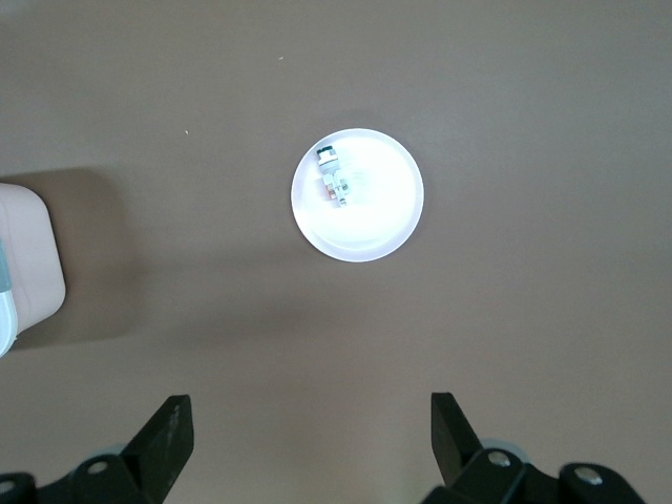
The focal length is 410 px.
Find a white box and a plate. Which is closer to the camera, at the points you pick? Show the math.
White box: at (36, 294), depth ~ 52.7 cm
Plate: at (364, 230), depth ~ 59.0 cm
Compare the depths: 52.7 < 59.0
Answer: white box
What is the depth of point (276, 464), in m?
0.652
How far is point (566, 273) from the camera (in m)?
0.600
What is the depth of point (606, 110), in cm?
56.4
